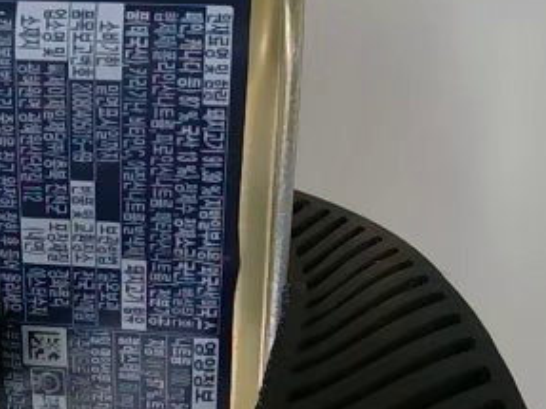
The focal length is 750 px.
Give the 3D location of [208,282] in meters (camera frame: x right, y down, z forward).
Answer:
(-0.009, 0.010, 0.097)

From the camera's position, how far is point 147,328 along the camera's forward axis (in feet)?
0.32

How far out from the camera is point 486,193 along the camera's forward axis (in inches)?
10.52

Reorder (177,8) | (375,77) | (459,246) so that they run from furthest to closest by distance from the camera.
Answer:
(459,246) > (375,77) > (177,8)

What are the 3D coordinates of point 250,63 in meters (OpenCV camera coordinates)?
(-0.003, -0.017, 0.089)

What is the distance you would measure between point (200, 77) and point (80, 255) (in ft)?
0.09

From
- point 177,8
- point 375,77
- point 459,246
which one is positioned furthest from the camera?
point 459,246

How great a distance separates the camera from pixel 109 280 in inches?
3.80

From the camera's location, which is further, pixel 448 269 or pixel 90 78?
pixel 448 269

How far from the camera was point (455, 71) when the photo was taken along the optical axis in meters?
0.25

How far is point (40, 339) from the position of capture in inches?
3.89

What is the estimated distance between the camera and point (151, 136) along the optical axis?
91mm

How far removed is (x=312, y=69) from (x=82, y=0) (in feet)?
0.51

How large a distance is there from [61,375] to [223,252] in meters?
0.03

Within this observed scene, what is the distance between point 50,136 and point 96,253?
0.02 metres

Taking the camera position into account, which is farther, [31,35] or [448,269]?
[448,269]

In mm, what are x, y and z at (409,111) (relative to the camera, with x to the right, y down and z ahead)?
(44, -30, 251)

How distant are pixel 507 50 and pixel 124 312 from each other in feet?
0.63

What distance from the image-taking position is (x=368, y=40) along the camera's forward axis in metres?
0.24

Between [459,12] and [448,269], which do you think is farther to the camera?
[448,269]

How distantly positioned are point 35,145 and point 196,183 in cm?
2.1

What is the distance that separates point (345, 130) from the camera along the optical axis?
248 mm

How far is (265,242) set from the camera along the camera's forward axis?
0.10 meters
